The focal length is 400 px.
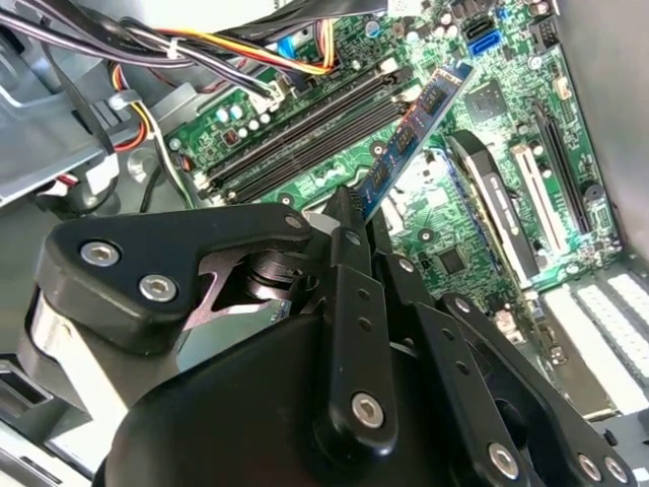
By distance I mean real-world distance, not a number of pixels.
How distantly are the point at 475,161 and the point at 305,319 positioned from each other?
148mm

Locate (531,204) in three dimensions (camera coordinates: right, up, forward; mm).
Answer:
(141, 24, 270)

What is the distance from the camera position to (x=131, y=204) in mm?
315

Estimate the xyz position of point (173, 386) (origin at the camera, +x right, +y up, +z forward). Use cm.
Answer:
(-2.3, -2.3, 6.3)

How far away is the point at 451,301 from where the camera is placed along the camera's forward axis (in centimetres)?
12.2

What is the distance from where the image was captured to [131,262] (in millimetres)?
76

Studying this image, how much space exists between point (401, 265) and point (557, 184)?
0.651 ft

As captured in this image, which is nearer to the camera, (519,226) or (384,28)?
(519,226)

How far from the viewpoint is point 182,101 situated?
0.877 ft

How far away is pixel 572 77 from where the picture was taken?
24.0cm

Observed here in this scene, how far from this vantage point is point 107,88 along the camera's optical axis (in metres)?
0.234

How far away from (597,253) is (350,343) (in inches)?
11.56

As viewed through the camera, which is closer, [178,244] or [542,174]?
[178,244]

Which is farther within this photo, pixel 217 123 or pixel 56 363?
pixel 217 123

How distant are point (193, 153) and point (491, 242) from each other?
0.206 metres

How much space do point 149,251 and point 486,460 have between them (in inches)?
2.84

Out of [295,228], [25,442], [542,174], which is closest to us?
[295,228]

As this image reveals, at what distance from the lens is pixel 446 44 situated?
0.773 feet

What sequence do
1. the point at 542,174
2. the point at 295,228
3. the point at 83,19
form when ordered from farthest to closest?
the point at 542,174 > the point at 83,19 > the point at 295,228

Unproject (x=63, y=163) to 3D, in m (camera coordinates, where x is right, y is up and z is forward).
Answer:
(-0.121, 0.036, 0.186)

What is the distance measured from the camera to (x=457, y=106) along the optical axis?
251 millimetres

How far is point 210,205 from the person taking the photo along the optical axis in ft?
1.001

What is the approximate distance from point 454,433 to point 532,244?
10.17 inches
